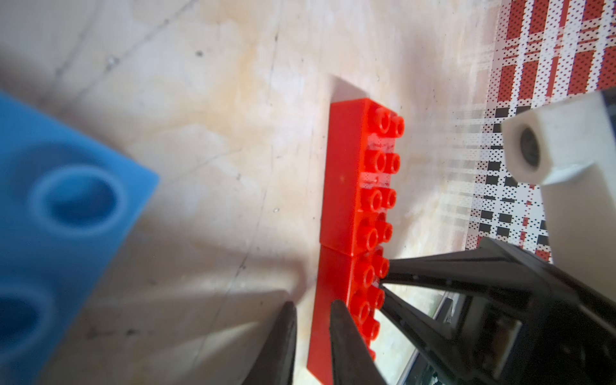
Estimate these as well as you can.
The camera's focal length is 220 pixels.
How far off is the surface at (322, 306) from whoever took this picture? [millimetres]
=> 103 mm.
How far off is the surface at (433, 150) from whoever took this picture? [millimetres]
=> 214 mm.
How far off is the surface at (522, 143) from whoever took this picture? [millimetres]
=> 107 mm.
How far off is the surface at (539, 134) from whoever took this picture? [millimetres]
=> 98 mm.
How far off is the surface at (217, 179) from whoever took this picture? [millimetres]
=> 64 mm.
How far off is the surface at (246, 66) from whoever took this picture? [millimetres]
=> 66 mm.
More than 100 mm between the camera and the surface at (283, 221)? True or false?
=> False.
